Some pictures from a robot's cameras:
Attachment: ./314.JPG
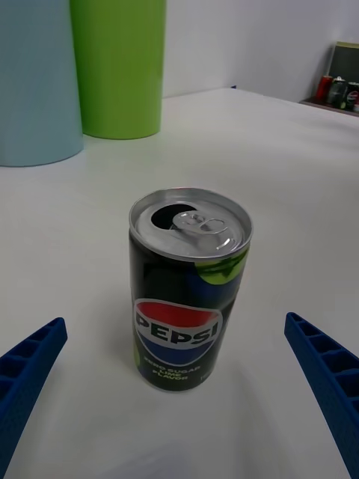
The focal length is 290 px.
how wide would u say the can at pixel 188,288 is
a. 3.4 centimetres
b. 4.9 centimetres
b. 4.9 centimetres
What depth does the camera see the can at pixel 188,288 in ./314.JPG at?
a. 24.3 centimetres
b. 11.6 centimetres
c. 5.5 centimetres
b. 11.6 centimetres
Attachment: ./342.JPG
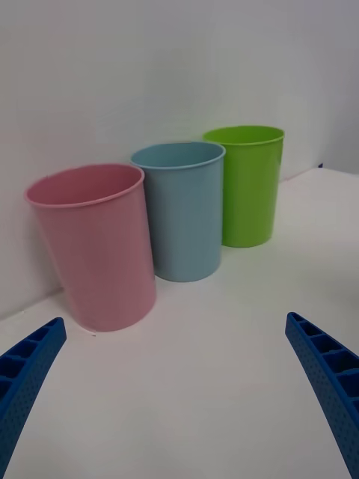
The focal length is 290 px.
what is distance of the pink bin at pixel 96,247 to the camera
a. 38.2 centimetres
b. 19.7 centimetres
a. 38.2 centimetres
